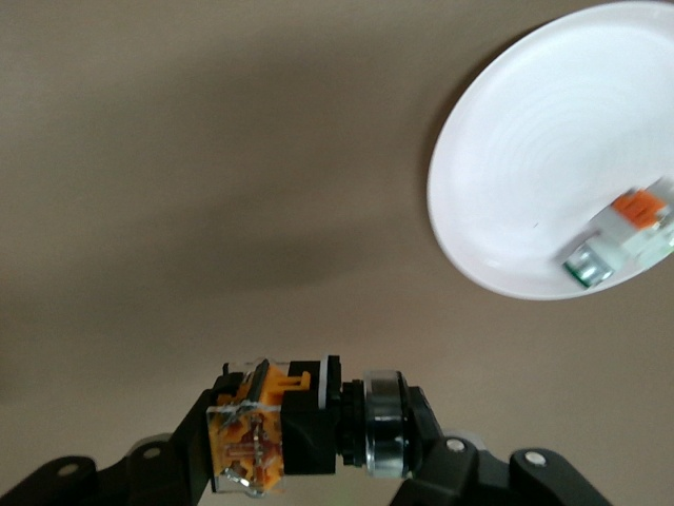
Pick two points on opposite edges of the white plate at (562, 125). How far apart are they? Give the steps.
Real size ≈ 18.1 cm
Edge pixels: (550, 23), (550, 298)
Size in the image = 298 - 23 = 275 px
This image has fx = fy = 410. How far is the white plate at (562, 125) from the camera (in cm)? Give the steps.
Depth = focal length · real size / size in the image = 410 · 18.1 / 275 = 27.0 cm
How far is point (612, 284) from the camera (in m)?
0.284
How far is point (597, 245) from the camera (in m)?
0.270
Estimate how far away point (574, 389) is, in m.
0.374
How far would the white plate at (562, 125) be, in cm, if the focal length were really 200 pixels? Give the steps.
Depth = focal length · real size / size in the image = 200 · 18.1 / 275 = 13.2 cm
